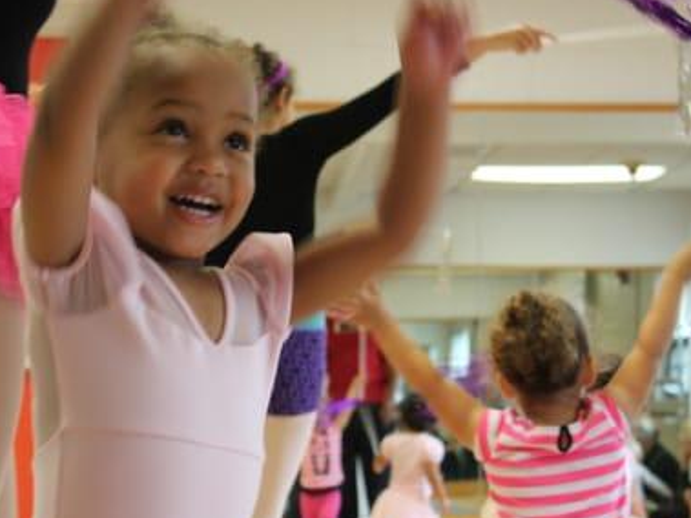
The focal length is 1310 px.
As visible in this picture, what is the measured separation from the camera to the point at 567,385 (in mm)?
2072

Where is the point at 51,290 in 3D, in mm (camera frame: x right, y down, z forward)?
(-215, 23, 955)

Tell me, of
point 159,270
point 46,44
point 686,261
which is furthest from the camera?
point 46,44

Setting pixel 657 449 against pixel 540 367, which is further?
pixel 657 449

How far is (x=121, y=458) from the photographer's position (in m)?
0.97

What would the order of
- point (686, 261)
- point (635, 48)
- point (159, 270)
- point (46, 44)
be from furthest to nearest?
point (635, 48), point (46, 44), point (686, 261), point (159, 270)

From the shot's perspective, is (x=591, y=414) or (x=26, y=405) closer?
(x=591, y=414)

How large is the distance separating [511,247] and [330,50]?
1275 mm

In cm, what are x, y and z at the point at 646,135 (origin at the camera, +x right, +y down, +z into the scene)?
(118, -48, 520)

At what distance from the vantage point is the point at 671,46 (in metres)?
4.96

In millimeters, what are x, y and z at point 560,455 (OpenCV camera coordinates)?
(329, 300, 2012)

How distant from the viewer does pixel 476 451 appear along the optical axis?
2088 millimetres

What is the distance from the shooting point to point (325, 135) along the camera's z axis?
189 centimetres

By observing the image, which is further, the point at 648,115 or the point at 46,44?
the point at 648,115

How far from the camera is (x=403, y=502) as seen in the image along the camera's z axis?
17.1ft

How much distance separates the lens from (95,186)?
1.05 m

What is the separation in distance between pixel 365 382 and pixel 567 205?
3.84ft

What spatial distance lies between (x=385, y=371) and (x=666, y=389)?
5.22 feet

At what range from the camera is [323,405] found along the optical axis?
16.9 feet

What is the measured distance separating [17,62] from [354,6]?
3.46m

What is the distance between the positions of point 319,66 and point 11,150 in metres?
3.56

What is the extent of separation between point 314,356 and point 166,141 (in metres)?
1.06

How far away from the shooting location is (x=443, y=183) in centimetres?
109
